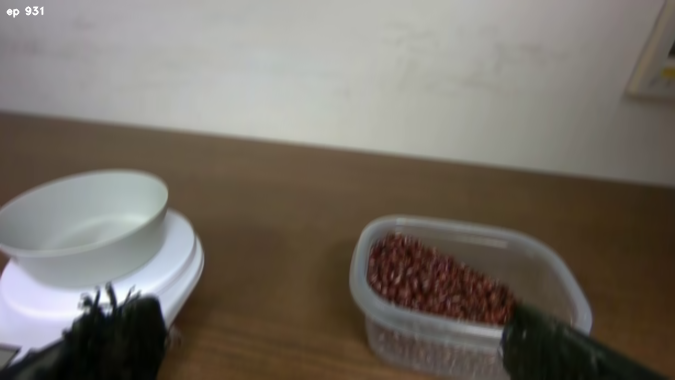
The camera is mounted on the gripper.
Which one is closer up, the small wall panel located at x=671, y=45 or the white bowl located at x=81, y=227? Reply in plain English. Comparing how far the small wall panel located at x=671, y=45 and the white bowl located at x=81, y=227 are from the camera, the nearer is the white bowl.
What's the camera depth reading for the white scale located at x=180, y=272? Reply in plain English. The range from the camera to the white scale located at x=180, y=272 is 30.0 cm.
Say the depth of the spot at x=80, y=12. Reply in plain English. The spot at x=80, y=12 lies at roughly 59.3 cm from the camera.
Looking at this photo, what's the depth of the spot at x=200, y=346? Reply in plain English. Relative to the camera, the spot at x=200, y=346 sits at a depth of 27.7 cm.
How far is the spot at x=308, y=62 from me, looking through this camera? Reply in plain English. The image puts the spot at x=308, y=62 at a depth of 57.5 cm.
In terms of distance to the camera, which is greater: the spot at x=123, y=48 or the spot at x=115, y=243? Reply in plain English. In this photo, of the spot at x=123, y=48 and the spot at x=115, y=243, the more distant one is the spot at x=123, y=48.
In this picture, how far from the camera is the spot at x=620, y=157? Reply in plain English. The distance between the camera and the spot at x=620, y=157 comes out to 56.7 cm.
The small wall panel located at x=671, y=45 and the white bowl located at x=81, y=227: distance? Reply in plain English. From the small wall panel located at x=671, y=45 to the white bowl located at x=81, y=227 it is 74.7 cm.
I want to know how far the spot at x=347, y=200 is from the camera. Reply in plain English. The depth of the spot at x=347, y=200 is 48.0 cm.
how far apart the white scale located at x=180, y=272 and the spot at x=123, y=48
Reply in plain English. The Euclidean distance from the white scale located at x=180, y=272 to the spot at x=123, y=48 measures 50.2 cm.
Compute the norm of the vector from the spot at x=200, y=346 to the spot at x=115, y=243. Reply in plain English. Between the spot at x=200, y=346 and the spot at x=115, y=243, the distance is 10.1 cm.
